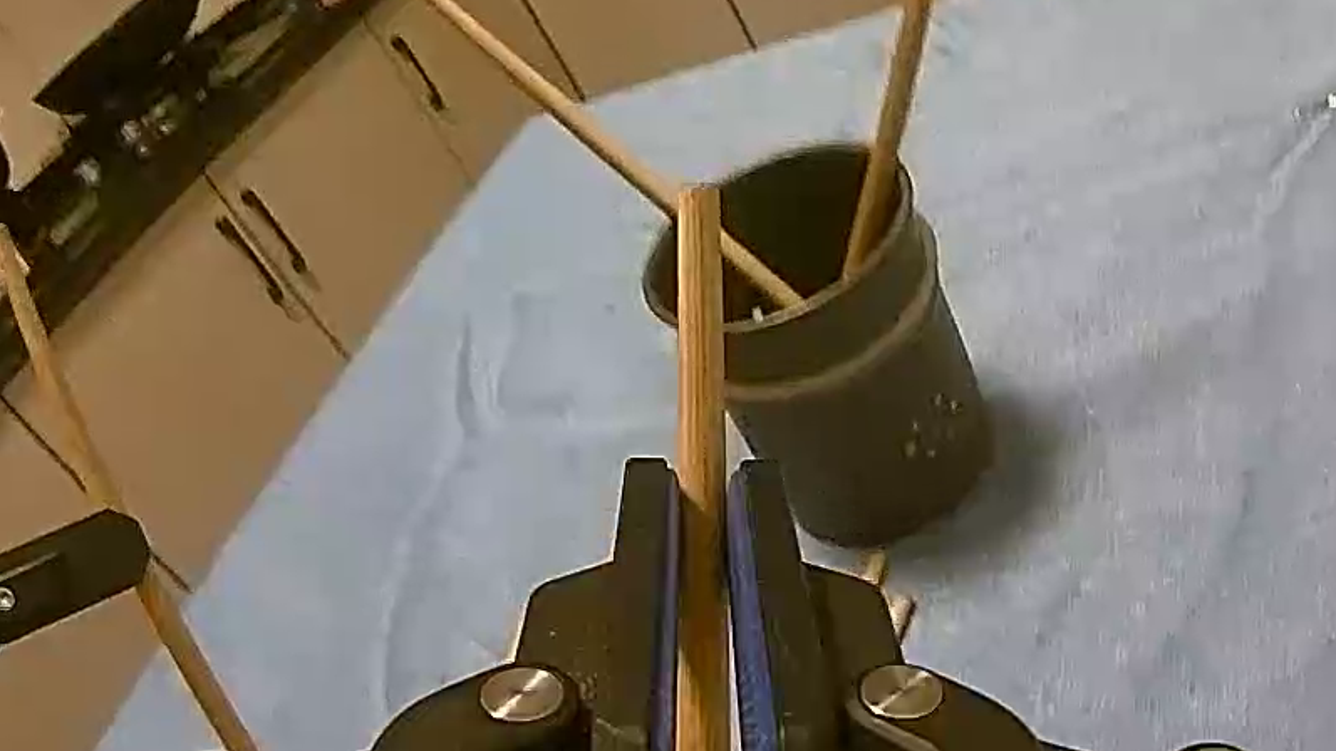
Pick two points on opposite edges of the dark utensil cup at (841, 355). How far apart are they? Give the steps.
True span ~ 12.3 cm
Endpoints: (781, 156), (897, 539)
Apparent span = sqrt((897 - 781)**2 + (539 - 156)**2) = 400 px
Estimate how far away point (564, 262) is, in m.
0.552
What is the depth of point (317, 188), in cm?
130.0
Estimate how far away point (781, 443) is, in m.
0.288
